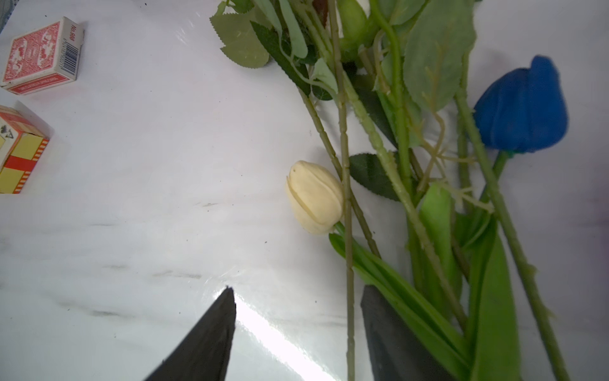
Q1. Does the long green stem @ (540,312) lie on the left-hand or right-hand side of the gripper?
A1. Right, that's it.

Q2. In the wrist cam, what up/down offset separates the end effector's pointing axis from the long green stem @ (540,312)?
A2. You need 9 millimeters down.

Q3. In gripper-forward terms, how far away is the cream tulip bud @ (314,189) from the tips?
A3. 44 millimeters from the fingertips.

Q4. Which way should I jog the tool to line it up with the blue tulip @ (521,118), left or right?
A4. Right for the blue tulip @ (521,118).

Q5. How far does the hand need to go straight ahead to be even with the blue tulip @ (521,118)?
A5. Looks like 42 millimeters.

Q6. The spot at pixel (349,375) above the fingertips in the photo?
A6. No.

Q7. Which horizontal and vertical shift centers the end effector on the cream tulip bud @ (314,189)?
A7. Move the gripper 8 millimeters right and 31 millimeters up.

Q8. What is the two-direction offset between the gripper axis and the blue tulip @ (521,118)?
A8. In gripper coordinates, pointing the fingers straight at the blue tulip @ (521,118) calls for a shift of 106 millimeters right and 68 millimeters up.

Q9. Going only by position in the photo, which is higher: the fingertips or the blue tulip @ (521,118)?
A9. The blue tulip @ (521,118) is higher in the photo.

